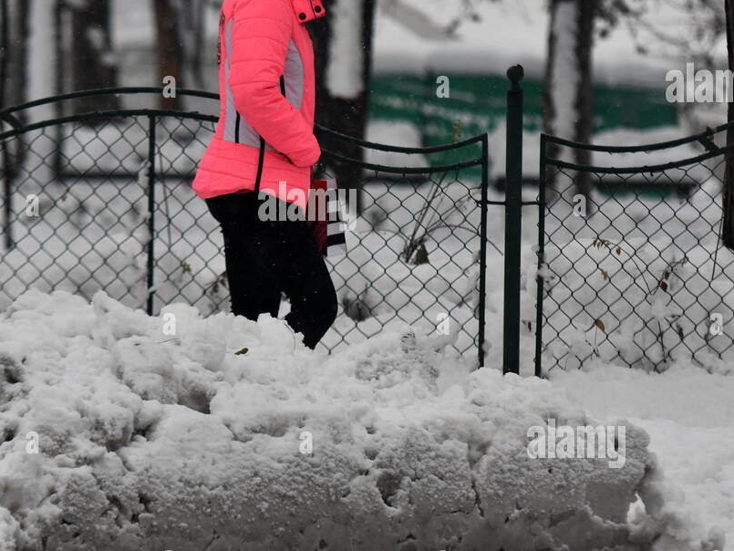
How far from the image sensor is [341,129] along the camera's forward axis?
56.5 ft

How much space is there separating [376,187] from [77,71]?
23.7ft

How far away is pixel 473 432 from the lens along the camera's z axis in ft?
20.6

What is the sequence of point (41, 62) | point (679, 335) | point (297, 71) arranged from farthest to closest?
point (41, 62) > point (679, 335) > point (297, 71)

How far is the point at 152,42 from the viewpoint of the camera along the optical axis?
153ft

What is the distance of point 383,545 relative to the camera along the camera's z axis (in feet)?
19.7

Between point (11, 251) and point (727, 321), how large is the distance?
375cm

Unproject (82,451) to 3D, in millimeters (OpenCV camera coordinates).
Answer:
(-722, 446, 5879)

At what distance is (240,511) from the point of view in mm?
5903

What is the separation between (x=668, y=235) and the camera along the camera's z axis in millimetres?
11439

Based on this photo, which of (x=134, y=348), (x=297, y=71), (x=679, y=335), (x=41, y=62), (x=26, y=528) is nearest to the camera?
(x=26, y=528)

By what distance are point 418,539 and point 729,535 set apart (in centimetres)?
130

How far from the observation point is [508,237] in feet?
32.1

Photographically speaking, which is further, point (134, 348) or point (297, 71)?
point (297, 71)

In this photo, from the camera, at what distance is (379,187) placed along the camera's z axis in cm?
2541

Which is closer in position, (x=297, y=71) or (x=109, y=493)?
(x=109, y=493)

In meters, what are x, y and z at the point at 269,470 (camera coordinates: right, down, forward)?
(-0.25, 0.50, 5.98)

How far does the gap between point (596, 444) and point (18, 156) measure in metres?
9.85

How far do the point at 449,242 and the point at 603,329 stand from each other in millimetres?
4836

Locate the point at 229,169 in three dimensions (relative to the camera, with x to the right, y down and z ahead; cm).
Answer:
(-50, -39, 844)

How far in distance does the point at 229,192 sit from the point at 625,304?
3320mm

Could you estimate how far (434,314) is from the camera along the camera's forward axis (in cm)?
1142

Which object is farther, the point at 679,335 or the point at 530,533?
the point at 679,335
